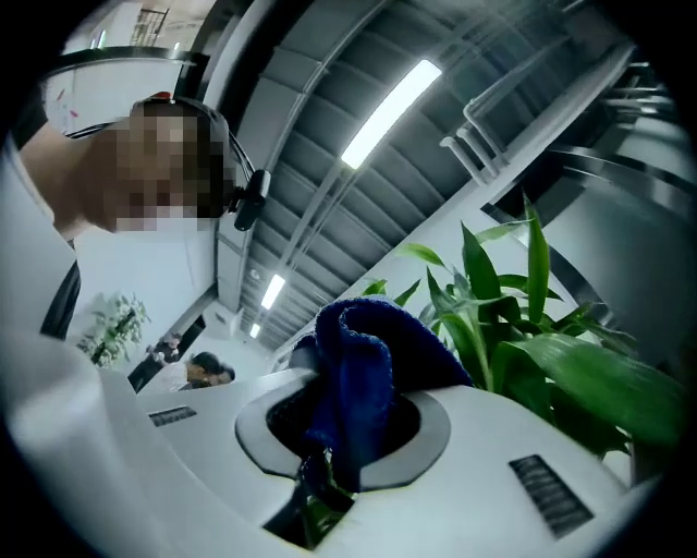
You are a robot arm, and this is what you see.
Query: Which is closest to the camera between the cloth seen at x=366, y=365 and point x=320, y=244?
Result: cloth seen at x=366, y=365
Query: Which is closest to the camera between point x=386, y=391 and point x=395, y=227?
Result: point x=386, y=391
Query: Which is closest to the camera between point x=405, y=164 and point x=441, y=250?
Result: point x=441, y=250
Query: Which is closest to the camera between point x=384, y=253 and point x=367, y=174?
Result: point x=367, y=174
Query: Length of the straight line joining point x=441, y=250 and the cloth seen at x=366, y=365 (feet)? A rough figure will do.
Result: 5
